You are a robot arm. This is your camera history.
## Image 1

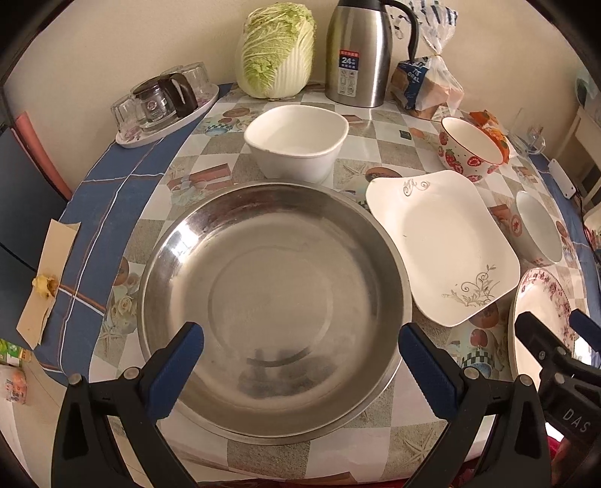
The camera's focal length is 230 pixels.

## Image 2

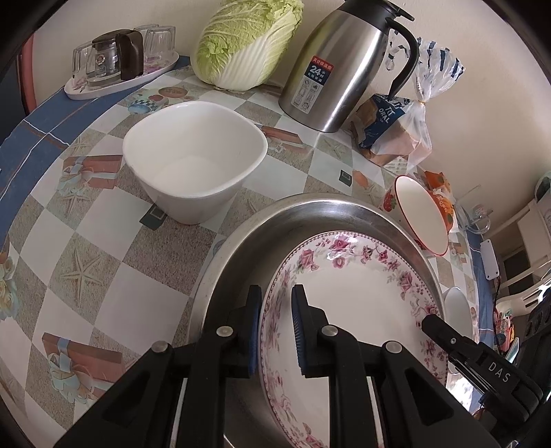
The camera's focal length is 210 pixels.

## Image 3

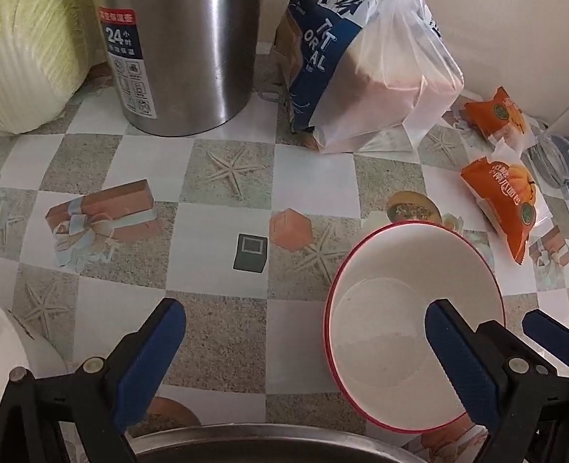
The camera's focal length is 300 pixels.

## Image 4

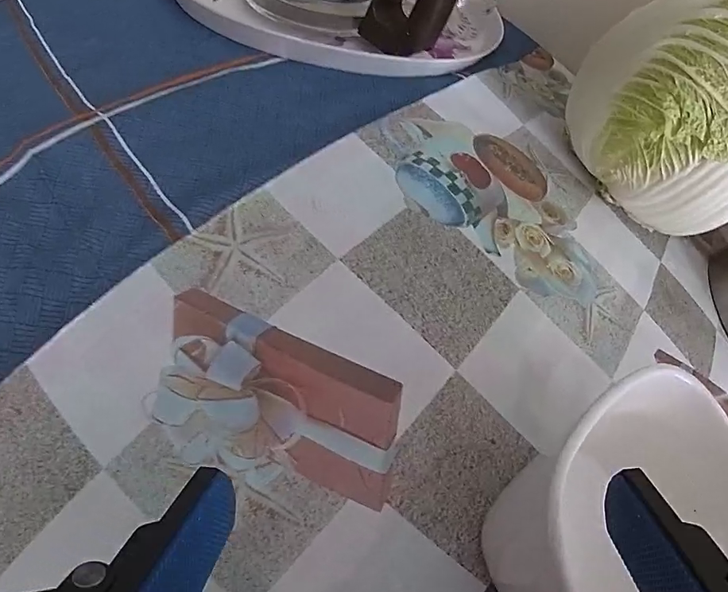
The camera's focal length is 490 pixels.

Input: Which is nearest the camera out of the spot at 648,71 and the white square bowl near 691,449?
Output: white square bowl near 691,449
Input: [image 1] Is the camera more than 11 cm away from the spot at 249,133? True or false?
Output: True
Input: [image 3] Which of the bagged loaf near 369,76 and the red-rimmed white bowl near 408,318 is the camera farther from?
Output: red-rimmed white bowl
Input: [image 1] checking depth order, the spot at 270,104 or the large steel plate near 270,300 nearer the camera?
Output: large steel plate near 270,300
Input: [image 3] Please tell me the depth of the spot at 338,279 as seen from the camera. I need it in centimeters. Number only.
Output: 13.8
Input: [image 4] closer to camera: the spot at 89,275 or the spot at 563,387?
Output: spot at 89,275
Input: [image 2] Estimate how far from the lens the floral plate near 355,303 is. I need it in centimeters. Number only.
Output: 14.9
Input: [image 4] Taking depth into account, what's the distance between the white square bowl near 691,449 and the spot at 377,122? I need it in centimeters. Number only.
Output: 21.9
